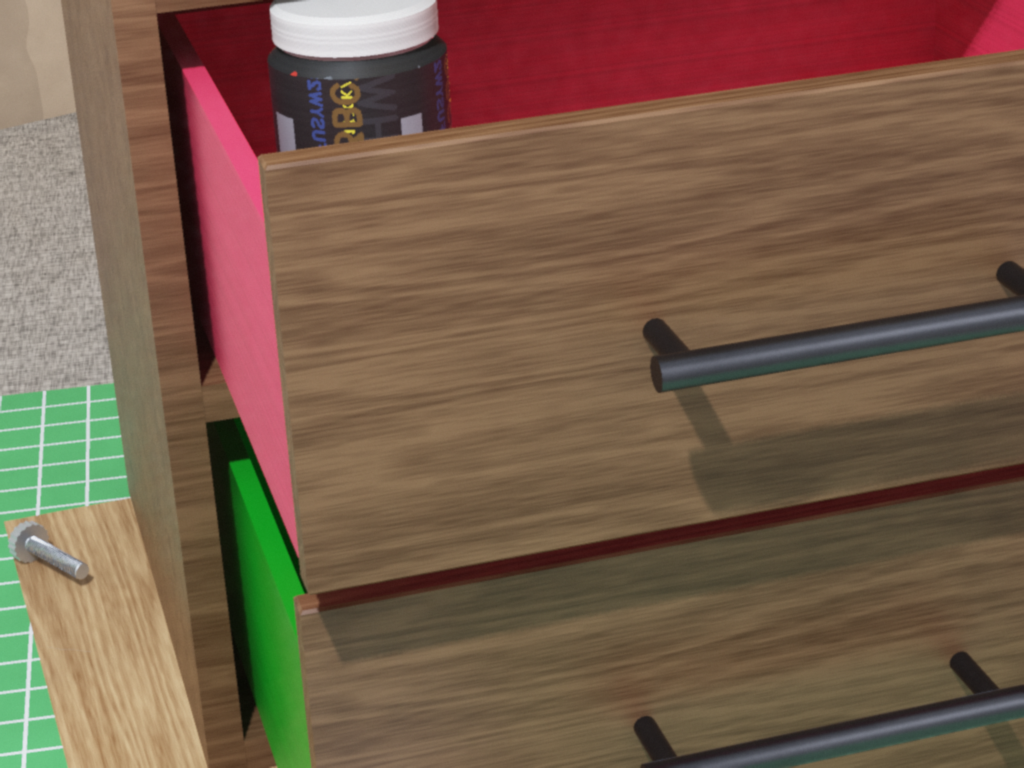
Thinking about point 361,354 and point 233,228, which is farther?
point 233,228

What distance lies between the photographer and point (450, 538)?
2.247ft

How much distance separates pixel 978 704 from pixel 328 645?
0.219 metres

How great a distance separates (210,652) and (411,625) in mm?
174

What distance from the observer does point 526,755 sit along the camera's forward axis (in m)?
0.752

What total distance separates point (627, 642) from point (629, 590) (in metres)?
0.020

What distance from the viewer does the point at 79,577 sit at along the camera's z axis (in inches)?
40.56

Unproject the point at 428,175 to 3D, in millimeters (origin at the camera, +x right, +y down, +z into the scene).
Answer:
(-24, -59, 636)

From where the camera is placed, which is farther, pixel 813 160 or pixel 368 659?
pixel 368 659

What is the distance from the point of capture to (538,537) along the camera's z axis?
0.693 meters

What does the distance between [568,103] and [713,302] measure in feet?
0.880

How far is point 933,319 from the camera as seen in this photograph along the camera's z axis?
0.662 metres

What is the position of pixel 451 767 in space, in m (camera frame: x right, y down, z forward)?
(-0.020, 0.127, 0.745)

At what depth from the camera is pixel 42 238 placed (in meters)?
3.358

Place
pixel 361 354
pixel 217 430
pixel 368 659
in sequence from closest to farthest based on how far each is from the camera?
pixel 361 354
pixel 368 659
pixel 217 430

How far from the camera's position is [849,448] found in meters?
0.712

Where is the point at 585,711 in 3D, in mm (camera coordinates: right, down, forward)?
(25, 109, 751)

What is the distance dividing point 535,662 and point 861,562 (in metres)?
0.116

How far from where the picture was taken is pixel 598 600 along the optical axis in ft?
2.412

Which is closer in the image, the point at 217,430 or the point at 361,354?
the point at 361,354

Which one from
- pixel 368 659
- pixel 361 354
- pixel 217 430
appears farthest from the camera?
pixel 217 430

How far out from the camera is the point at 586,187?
2.136ft

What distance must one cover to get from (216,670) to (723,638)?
0.221 metres
